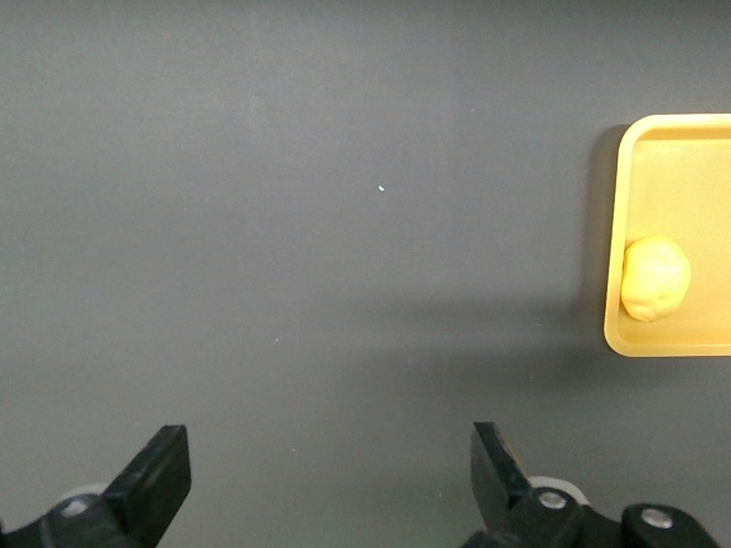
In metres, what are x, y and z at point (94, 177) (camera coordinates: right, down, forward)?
(-0.305, -0.108, 0.537)

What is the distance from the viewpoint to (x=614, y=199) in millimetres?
518

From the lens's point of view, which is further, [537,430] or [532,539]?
[537,430]

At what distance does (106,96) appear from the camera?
52.0cm

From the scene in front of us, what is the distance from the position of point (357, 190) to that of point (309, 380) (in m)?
0.23

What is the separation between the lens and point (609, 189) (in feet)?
1.77

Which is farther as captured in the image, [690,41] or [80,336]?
[80,336]

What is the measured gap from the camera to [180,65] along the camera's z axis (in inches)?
20.22

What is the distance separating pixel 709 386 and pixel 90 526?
68.7 centimetres

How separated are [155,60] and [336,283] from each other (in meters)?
0.31

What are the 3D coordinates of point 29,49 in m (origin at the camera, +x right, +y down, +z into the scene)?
(-0.360, -0.241, 0.510)

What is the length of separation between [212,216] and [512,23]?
385 millimetres

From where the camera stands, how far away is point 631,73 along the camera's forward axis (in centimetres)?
51.5

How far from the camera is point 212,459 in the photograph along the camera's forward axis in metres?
0.61

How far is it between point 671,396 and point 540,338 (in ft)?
0.60

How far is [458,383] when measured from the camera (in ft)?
1.92

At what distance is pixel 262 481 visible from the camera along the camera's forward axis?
0.61 metres

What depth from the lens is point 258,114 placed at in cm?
52.4

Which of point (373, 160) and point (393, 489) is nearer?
point (373, 160)

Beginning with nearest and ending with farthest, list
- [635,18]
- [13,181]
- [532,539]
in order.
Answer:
[532,539] → [635,18] → [13,181]

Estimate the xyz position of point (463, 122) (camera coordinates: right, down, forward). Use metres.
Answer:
(0.107, -0.164, 0.526)

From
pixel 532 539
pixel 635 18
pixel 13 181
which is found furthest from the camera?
pixel 13 181

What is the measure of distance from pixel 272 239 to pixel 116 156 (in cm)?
19.5
